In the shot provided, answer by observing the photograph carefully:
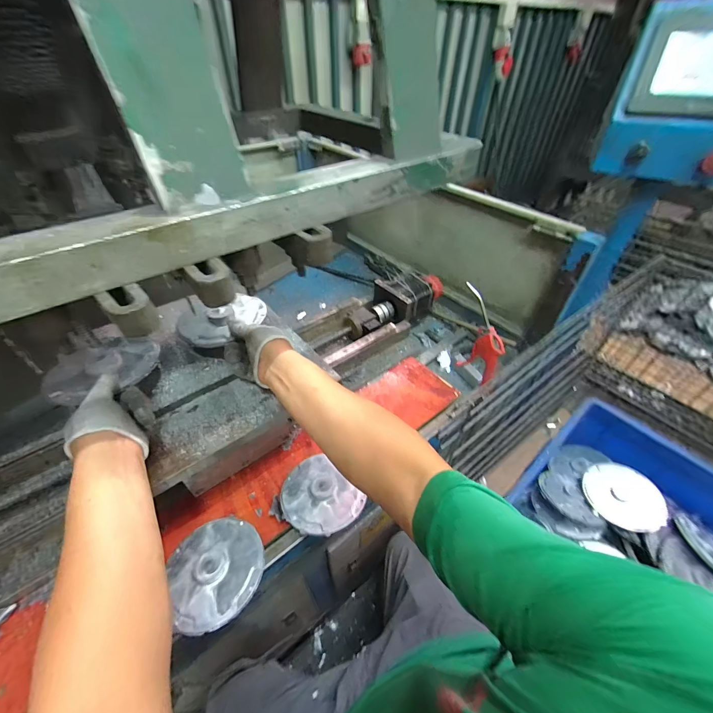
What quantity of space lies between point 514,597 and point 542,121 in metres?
2.87

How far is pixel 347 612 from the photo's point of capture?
1082 millimetres

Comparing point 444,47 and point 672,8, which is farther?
point 444,47

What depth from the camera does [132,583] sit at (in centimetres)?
28.1

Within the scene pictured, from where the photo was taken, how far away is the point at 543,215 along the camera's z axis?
0.70 metres

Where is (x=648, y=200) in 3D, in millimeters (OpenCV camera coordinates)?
(609, -324, 693)

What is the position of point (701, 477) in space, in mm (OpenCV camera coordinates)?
(782, 276, 744)

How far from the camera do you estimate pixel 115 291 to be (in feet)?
0.80

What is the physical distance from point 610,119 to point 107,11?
2.533 ft

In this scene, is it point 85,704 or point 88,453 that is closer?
point 85,704

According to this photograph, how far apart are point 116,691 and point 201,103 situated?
1.434 ft

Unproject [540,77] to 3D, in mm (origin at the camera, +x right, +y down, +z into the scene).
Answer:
(1145, -1739, 2079)

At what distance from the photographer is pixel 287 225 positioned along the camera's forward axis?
11.87 inches

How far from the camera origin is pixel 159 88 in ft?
0.74

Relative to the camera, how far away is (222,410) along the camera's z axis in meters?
0.48

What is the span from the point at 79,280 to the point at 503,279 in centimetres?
84.6

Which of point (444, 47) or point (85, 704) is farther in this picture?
point (444, 47)

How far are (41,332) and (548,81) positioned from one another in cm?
289.9

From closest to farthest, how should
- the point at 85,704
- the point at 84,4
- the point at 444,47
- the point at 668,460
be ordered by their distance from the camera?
the point at 84,4, the point at 85,704, the point at 668,460, the point at 444,47

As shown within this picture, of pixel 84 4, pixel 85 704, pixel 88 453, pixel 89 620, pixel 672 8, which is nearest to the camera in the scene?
pixel 84 4

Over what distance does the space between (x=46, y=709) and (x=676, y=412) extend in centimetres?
242.7

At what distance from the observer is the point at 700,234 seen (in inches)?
62.68

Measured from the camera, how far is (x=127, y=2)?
20.4 centimetres
